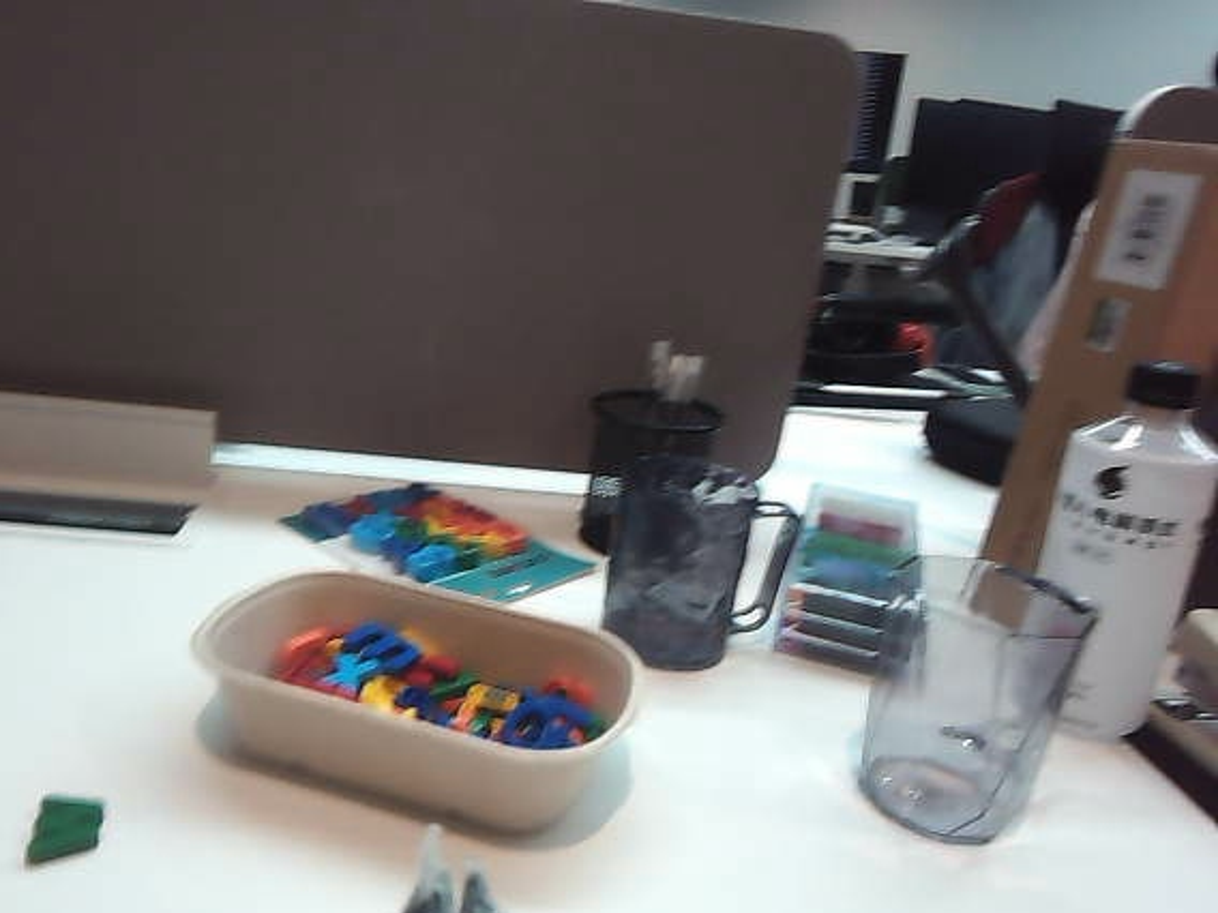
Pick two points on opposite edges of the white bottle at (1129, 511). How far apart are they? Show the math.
Physical size ≈ 18.7 cm
Endpoints: (1071, 723), (1170, 364)
Size in pixels = √((1170 - 1071)² + (723 - 364)²) = 372 px
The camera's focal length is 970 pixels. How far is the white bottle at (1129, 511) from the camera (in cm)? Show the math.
Depth = focal length · physical size / size in pixels = 970 · 18.7 / 372 = 48.8 cm
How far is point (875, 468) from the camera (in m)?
0.938
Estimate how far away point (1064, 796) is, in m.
0.457
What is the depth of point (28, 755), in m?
0.400
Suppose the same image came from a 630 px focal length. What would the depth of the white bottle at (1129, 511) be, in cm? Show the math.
Depth = focal length · physical size / size in pixels = 630 · 18.7 / 372 = 31.7 cm
